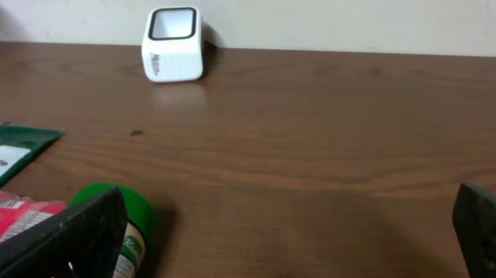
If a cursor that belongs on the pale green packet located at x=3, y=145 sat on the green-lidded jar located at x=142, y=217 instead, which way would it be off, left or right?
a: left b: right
b
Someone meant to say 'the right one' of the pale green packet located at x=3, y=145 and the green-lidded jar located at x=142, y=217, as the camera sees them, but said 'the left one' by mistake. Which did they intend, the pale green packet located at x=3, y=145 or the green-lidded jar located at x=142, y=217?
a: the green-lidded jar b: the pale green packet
a
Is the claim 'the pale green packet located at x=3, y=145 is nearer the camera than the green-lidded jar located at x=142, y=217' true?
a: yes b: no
b
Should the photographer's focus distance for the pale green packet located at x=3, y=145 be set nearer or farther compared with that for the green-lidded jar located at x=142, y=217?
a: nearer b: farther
b
